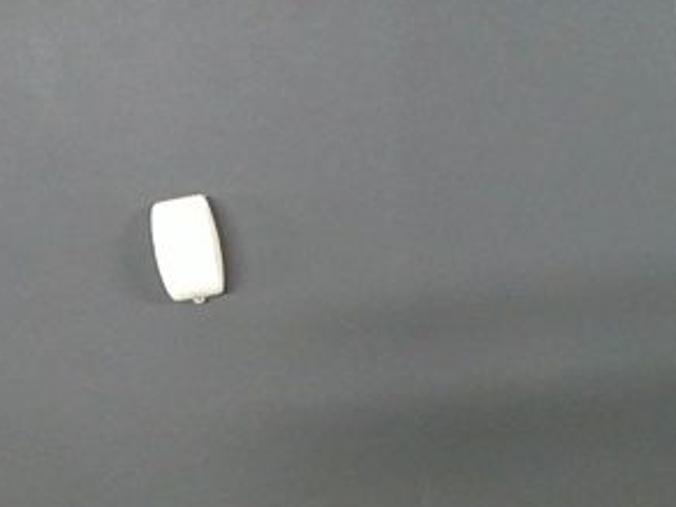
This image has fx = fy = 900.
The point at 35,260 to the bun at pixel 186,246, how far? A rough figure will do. Straight line: 10 centimetres.
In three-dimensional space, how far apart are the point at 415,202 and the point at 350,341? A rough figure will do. approx 10 centimetres
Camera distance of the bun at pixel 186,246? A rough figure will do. That's 54 centimetres.
